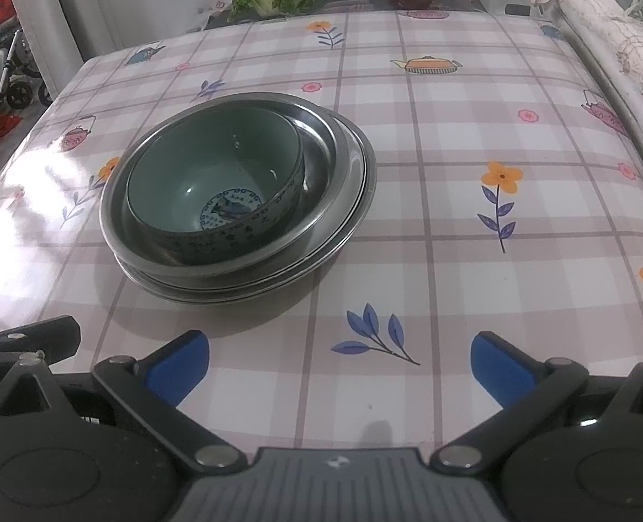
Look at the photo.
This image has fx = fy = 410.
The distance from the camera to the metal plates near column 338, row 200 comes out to 23.4 centimetres.
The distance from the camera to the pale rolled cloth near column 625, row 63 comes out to 33.7 centimetres.
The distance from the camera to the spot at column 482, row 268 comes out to 25.3 centimetres.
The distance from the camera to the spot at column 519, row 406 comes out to 6.4 centimetres.
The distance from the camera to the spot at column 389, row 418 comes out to 20.7 centimetres.
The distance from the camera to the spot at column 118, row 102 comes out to 47.2 centimetres.
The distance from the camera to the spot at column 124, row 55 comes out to 58.9 centimetres.
